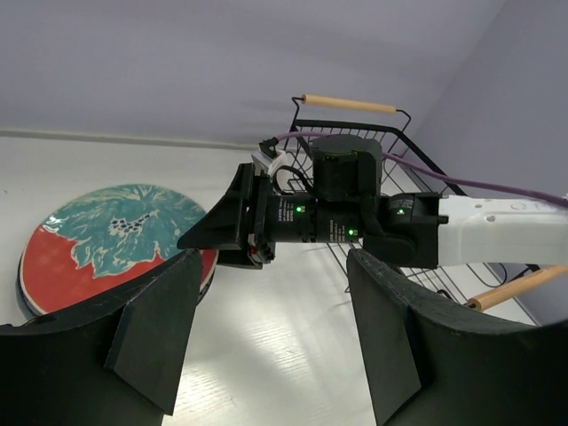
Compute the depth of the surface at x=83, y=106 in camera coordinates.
24.7 inches.

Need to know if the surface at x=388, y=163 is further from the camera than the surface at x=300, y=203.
Yep.

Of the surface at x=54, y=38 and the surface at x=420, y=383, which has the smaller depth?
The surface at x=420, y=383.

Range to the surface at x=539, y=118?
30.0 inches.

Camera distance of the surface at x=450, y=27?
31.7 inches.

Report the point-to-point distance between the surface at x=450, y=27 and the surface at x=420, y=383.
37.3 inches.

